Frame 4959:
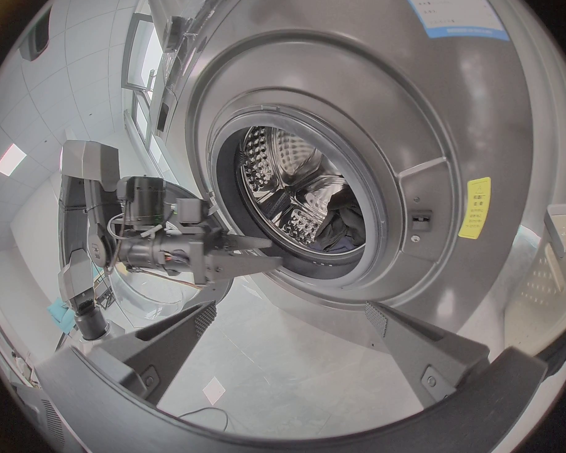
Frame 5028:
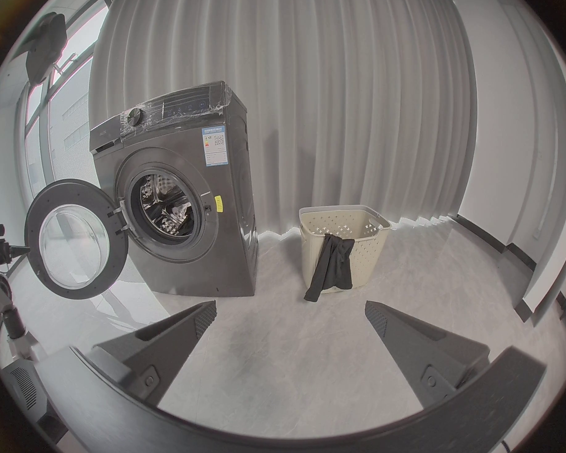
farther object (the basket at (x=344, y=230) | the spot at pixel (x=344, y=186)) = the spot at pixel (x=344, y=186)
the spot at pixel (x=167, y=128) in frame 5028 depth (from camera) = 35 centimeters
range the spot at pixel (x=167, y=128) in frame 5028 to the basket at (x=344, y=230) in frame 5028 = 88 centimeters
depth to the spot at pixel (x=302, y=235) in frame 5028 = 67 centimeters
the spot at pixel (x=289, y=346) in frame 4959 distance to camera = 49 centimeters
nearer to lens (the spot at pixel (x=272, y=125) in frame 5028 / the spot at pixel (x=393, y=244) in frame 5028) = the spot at pixel (x=272, y=125) in frame 5028
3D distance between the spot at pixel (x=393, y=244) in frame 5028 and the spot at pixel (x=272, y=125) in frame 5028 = 116 centimeters
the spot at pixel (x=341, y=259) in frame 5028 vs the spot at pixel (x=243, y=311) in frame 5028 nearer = the spot at pixel (x=341, y=259) in frame 5028
